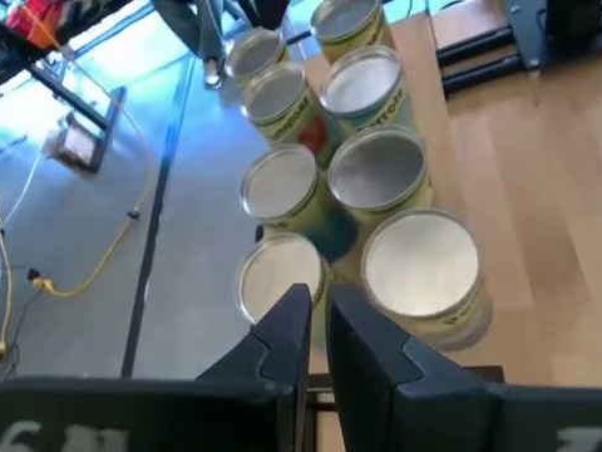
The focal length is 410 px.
distance camera the yellowish can at [420, 268]
A. 0.372 m B. 0.239 m C. 0.578 m
B.
distance camera the mid-table can at [365, 98]
A. 0.222 m B. 0.314 m
B.
distance camera the blue-and-green labelled can at [379, 176]
A. 0.413 m B. 0.126 m C. 0.187 m D. 0.278 m
D.
In camera terms, does the TCP go up or down to point at the mid-table can at [365, 98]?
A. up B. down
A.
